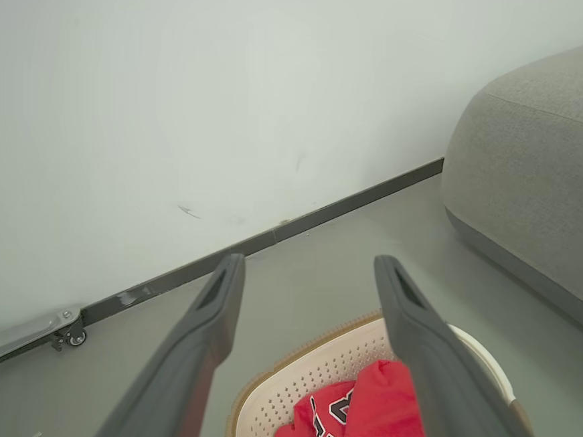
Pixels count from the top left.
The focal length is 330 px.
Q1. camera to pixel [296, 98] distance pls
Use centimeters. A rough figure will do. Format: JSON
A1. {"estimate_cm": 69}

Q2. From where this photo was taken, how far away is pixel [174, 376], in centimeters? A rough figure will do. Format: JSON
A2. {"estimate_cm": 7}

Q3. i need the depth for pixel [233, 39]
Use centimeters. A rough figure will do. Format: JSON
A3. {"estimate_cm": 60}

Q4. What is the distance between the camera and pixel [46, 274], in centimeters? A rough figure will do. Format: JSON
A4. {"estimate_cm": 68}

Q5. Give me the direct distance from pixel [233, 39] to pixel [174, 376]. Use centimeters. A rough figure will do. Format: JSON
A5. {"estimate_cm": 64}

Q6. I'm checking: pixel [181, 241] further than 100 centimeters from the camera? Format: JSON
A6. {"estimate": false}

